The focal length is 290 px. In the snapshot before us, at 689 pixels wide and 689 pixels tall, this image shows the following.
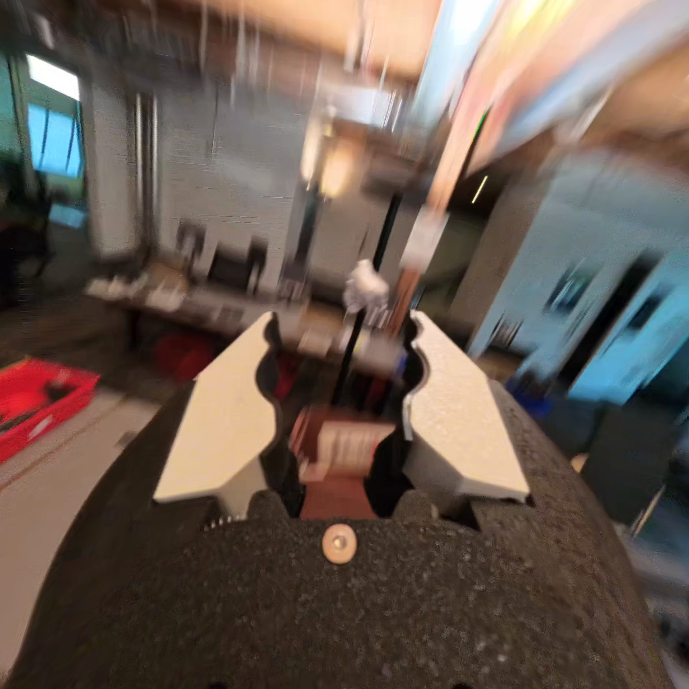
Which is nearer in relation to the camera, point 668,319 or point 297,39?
point 297,39

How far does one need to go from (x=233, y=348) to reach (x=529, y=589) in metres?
0.100

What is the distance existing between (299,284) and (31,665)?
9.553 feet

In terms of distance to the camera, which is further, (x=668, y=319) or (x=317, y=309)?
(x=668, y=319)

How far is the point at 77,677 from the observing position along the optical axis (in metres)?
0.037

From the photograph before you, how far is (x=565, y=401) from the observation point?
454.2 centimetres

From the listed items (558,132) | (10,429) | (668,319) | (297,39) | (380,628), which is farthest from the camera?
(668,319)

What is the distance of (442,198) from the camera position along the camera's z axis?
2683 mm

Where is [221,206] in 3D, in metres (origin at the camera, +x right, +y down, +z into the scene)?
(-2.036, -2.292, 4.790)

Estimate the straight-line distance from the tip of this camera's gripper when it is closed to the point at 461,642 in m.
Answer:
0.127

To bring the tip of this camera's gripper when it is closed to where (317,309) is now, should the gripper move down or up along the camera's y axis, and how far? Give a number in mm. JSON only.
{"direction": "up", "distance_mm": 245}

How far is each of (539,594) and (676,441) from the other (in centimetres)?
148.7

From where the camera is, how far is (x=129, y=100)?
13.911 ft

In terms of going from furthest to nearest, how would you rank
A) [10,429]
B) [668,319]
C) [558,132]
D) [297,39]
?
[668,319] > [558,132] > [297,39] > [10,429]

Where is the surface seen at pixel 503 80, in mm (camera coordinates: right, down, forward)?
(1144, -1896, 2077)

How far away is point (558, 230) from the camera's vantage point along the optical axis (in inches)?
172.61

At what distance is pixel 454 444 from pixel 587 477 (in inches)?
51.76

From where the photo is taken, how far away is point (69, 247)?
4.422m

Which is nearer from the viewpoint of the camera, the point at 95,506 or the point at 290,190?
the point at 95,506

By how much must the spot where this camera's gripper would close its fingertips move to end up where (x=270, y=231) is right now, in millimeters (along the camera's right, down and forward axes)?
(-1250, -1883, 4726)

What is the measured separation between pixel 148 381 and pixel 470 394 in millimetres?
2960

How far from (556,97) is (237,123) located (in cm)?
446.3

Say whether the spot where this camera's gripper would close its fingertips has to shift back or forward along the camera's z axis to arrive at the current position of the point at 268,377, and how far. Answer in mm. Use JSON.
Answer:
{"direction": "back", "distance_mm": 53}

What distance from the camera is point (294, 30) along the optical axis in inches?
96.76

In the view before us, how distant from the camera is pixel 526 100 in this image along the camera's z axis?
5.777ft

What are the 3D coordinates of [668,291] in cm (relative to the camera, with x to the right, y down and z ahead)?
(500.2, -82.2, 445.9)

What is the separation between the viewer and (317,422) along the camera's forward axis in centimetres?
109.9
